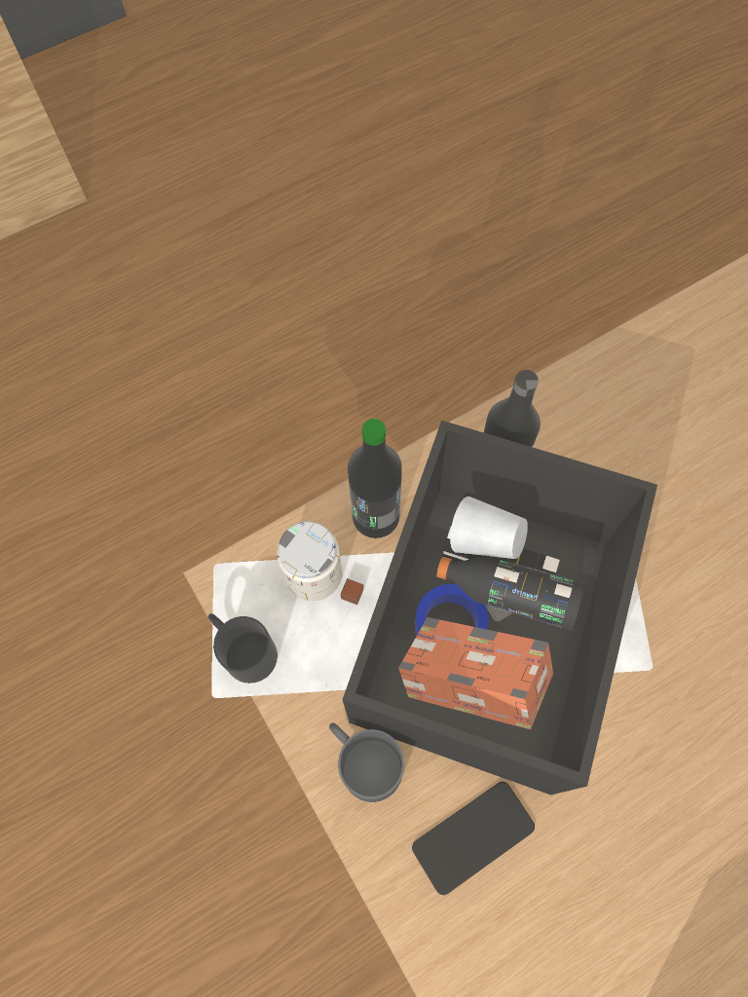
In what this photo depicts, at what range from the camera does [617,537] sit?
1.176 meters

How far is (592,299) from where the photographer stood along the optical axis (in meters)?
2.323

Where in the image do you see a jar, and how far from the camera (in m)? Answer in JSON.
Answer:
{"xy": [310, 561], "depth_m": 1.141}

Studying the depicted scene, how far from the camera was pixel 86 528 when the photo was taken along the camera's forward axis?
2.071 m

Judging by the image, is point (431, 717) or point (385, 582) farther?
point (431, 717)

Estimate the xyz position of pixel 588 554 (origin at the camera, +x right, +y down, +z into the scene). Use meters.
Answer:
(0.336, 0.088, 1.267)

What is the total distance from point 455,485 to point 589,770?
48.4 centimetres

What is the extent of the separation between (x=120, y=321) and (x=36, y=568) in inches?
29.33

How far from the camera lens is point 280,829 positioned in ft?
5.878

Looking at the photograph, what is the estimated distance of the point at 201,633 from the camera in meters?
1.962

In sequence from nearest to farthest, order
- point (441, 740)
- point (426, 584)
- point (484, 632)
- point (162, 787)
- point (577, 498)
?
point (441, 740)
point (484, 632)
point (577, 498)
point (426, 584)
point (162, 787)

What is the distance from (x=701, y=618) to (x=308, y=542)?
1.994 ft

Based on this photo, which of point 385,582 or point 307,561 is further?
point 307,561

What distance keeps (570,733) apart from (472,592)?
0.732 feet

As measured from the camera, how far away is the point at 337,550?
1.165 meters

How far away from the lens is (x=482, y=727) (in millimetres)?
1168

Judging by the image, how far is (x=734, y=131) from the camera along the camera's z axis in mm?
2562

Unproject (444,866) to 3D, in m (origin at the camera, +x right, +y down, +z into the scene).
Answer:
(0.095, 0.497, 1.094)

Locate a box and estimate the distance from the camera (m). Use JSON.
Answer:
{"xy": [478, 671], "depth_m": 1.033}
